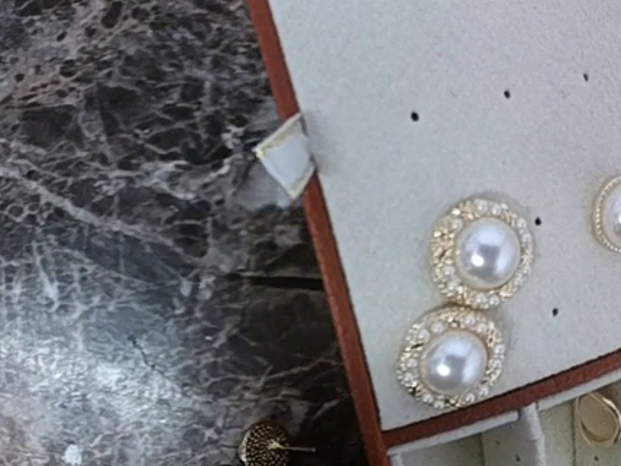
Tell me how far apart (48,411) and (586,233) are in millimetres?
111

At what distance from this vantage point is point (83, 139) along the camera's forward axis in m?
0.089

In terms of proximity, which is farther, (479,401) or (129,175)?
(129,175)

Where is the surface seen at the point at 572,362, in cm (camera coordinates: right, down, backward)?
(4.0, 2.0, -6.7)

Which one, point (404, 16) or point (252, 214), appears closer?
point (404, 16)

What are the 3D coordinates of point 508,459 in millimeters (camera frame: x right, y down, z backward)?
(35, 39, -76)

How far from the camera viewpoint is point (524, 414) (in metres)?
0.068

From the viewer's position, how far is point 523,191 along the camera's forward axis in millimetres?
65

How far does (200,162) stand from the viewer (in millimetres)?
90

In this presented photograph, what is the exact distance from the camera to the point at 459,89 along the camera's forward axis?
0.064 metres

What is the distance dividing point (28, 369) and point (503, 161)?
0.101 meters

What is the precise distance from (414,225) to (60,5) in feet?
0.273

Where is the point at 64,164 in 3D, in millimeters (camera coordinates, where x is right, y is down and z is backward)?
(-49, -14, -90)

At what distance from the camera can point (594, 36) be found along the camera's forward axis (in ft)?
0.210

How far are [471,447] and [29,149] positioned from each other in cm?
10.7

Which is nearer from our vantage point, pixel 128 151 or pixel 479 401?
pixel 479 401

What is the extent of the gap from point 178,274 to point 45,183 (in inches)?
1.33

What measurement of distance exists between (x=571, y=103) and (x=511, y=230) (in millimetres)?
21

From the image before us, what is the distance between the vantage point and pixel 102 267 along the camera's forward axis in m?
0.092

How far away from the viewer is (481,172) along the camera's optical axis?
0.213 feet

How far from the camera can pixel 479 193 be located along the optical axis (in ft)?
0.212
